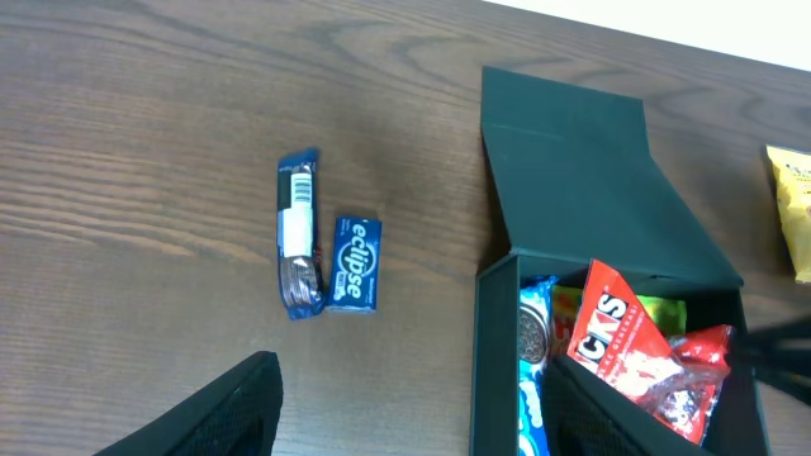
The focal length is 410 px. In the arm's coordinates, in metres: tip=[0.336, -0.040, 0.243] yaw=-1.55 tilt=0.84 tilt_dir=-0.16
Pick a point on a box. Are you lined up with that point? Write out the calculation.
Box: at (589, 207)
Spot straight below the gripper: (342, 381)
Gap right in the image: about 0.198 m
Gap up in the image: about 0.143 m
Image right, in the arm's axes = (cos(yaw), sin(yaw)) = (cos(-1.55), sin(-1.55)) = (0.021, -1.000)
Image up, in the arm's axes = (-sin(yaw), cos(yaw)) = (1.000, 0.021)
Move = gap right * image right + gap up * image up = 0.198 * (0.021, -1.000) + 0.143 * (1.000, 0.021) = (0.147, -0.195) m
Goal = tip + move = (0.336, -0.040) + (0.147, -0.195) = (0.483, -0.235) m
Distance to move = sqrt(0.147^2 + (-0.195)^2) = 0.244 m
Lined up (within 0.02 m)? 0.244 >= 0.02, so no
